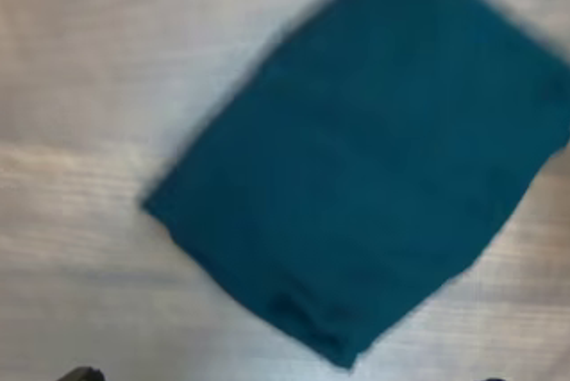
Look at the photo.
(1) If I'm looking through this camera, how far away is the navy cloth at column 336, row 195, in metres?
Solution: 0.356 m
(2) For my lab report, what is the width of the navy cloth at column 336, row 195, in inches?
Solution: 9.6 in
